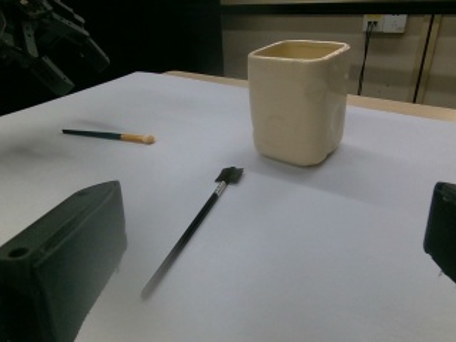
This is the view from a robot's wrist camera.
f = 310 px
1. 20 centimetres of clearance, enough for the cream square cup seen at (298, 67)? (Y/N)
Y
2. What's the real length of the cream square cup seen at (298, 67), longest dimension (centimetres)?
Roughly 13.7 centimetres at its longest.
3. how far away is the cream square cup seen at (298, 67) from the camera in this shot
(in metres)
It's about 0.264 metres away.
